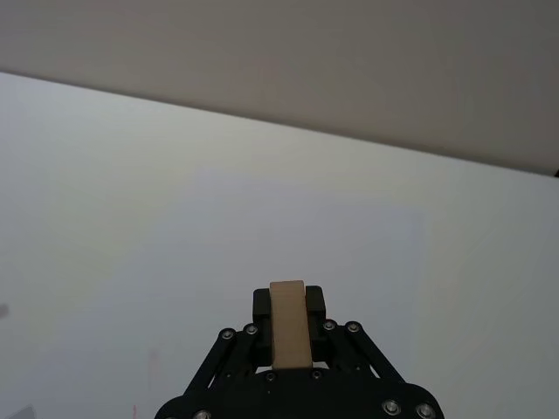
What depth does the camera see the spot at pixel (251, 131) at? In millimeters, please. From the lens, the spot at pixel (251, 131) is about 387 mm away.
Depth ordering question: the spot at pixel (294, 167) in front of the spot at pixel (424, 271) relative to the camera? no
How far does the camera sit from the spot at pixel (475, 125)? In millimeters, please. From where the picture was taken, the spot at pixel (475, 125) is about 315 mm away.
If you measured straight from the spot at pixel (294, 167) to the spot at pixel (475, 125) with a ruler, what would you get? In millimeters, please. The distance separating the spot at pixel (294, 167) and the spot at pixel (475, 125) is roughly 172 mm.
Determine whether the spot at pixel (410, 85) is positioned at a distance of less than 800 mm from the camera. yes
